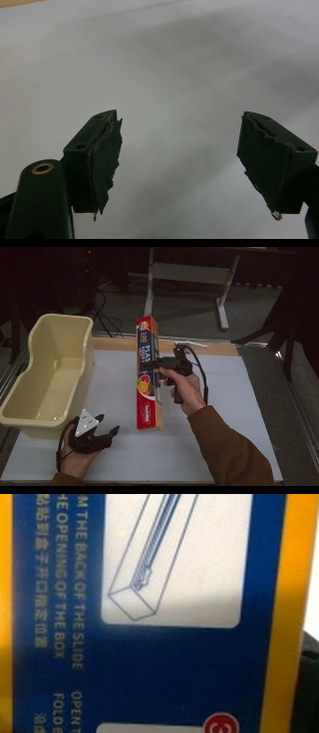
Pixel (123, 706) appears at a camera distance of 3 inches.
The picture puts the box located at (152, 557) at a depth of 3 inches.
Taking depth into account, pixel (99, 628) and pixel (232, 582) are 1 inch apart.
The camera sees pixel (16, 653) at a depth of 3 inches.
